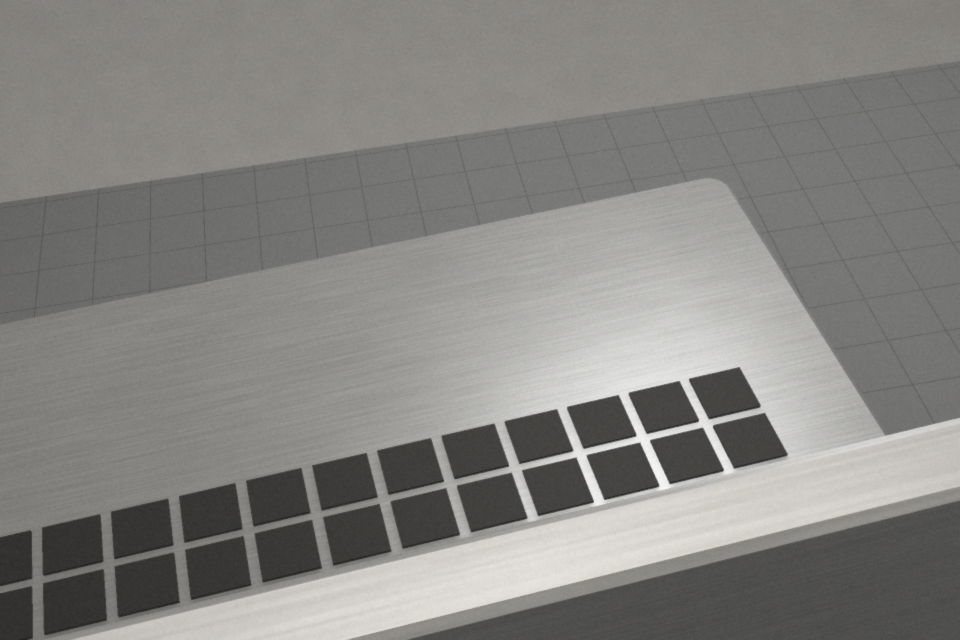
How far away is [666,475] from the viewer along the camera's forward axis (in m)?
0.365

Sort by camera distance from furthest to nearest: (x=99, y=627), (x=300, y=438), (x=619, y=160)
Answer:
(x=619, y=160) → (x=300, y=438) → (x=99, y=627)

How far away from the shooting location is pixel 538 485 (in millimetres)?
364

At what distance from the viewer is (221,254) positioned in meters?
0.460

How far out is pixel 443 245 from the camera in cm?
44.0

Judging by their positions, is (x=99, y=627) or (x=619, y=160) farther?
(x=619, y=160)

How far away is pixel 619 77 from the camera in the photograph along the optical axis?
68.83 inches

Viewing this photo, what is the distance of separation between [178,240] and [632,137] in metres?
0.173

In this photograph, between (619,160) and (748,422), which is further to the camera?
(619,160)

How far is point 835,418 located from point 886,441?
260mm

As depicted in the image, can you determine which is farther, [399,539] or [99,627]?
[399,539]

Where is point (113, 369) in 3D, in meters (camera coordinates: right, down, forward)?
(-0.114, 0.015, 0.406)

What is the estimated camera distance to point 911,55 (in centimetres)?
174.9

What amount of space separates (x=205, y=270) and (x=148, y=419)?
8.0 centimetres

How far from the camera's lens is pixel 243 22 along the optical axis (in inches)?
74.62

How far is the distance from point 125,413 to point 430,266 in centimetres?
10.8

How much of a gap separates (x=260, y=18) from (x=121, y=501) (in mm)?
1622

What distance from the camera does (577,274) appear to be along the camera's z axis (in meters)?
0.426

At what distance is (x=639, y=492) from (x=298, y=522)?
0.310 ft

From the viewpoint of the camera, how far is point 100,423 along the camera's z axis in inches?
15.38

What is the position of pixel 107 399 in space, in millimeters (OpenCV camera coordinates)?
(-113, 24, 397)

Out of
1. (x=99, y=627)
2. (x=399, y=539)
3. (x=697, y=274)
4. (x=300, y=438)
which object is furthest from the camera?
(x=697, y=274)

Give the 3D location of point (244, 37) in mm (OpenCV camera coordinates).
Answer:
(-336, -403, 1867)
